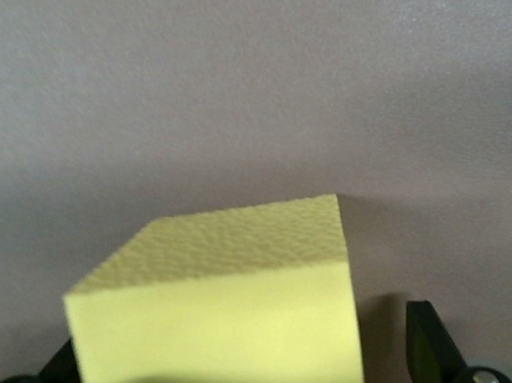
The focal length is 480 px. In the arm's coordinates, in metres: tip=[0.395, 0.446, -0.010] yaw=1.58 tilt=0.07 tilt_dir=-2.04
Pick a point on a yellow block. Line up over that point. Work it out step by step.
Yellow block: pixel (222, 332)
Going straight down, the gripper lands at: (267, 309)
Error right in the picture: about -0.001 m
Error up in the picture: about 0.026 m, after correcting for the viewing angle (in raw pixels, the point is below the landing spot)
Picture right, in the arm's axes = (cos(yaw), sin(yaw)) = (cos(1.58), sin(1.58)) = (-0.009, 1.000)
Picture up, in the arm's axes = (-sin(yaw), cos(yaw)) = (-1.000, -0.009)
Move = error right * picture right + error up * picture up = -0.001 * (-0.009, 1.000) + 0.026 * (-1.000, -0.009) = (-0.026, -0.001) m
Target = tip + move = (0.395, 0.446) + (-0.026, -0.001) = (0.369, 0.445) m
Distance to move = sqrt((-0.026)^2 + (-0.001)^2) = 0.026 m
Lined up before moving (within 0.02 m)? 0.026 >= 0.02, so no
